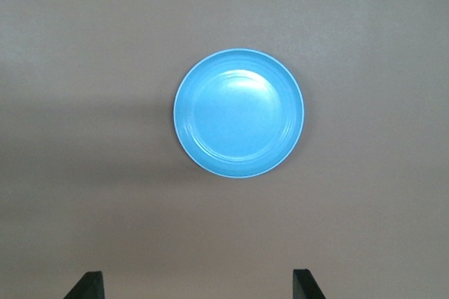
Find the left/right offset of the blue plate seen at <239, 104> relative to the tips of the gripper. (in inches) 1.7 inches to the right
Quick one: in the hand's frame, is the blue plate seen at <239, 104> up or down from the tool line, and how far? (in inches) 4.0 inches up
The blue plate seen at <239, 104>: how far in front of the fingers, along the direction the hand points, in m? 0.351 metres
